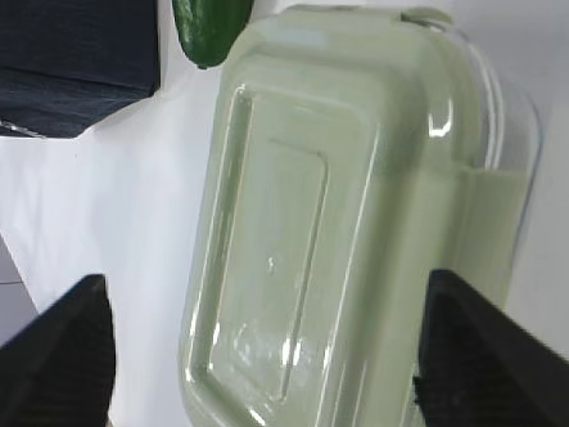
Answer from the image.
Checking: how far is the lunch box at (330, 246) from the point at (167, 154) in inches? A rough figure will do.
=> 9 inches
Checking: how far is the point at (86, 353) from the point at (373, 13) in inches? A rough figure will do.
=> 4 inches
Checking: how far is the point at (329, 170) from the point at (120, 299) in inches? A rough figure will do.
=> 12 inches
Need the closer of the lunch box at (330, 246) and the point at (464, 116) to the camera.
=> The point at (464, 116)
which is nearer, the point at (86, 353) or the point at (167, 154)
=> The point at (86, 353)
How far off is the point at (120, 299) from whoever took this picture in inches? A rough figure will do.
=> 17 inches
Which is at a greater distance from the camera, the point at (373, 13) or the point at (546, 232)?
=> The point at (546, 232)
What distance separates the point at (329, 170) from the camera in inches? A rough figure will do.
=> 7 inches
